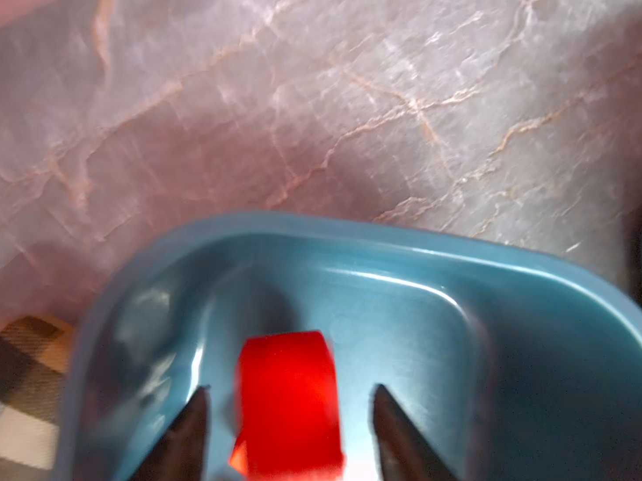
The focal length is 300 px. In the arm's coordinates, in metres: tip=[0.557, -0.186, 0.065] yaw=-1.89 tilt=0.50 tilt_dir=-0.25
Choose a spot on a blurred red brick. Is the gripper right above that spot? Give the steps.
Blurred red brick: pixel (287, 406)
Going straight down, the gripper lands at: (288, 393)
Gap right in the picture ≈ -0.001 m
Gap up in the picture ≈ -0.003 m
Picture right, in the arm's axes = (cos(yaw), sin(yaw)) = (cos(-1.89), sin(-1.89)) = (-0.314, -0.949)
Picture up, in the arm's axes = (-sin(yaw), cos(yaw)) = (0.949, -0.314)
Move = gap right × picture right + gap up × picture up = -0.001 × (-0.314, -0.949) + (-0.003) × (0.949, -0.314) = (-0.003, 0.002) m
New position = tip + move = (0.557, -0.186) + (-0.003, 0.002) = (0.554, -0.184) m
Distance to move = √((-0.003)² + 0.002²) = 0.004 m
Lined up (within 0.02 m)? 0.004 < 0.02, so yes
